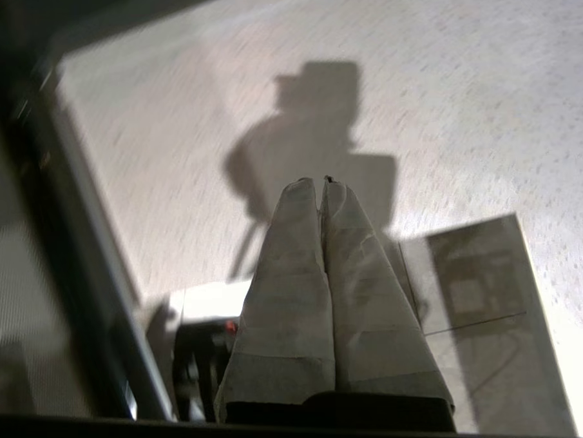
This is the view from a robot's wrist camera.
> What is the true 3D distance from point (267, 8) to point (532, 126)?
Close to 0.245 m.
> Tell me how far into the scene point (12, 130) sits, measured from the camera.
That's 0.385 m.
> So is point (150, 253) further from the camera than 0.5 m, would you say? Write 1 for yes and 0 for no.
0
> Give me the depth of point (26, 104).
Roughly 0.385 m.
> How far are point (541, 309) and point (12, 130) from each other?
That's roughly 0.502 m.
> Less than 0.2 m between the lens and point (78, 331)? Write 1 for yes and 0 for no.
0
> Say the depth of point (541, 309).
Roughly 0.342 m from the viewpoint.
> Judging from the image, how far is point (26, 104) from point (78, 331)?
Estimated: 0.224 m.
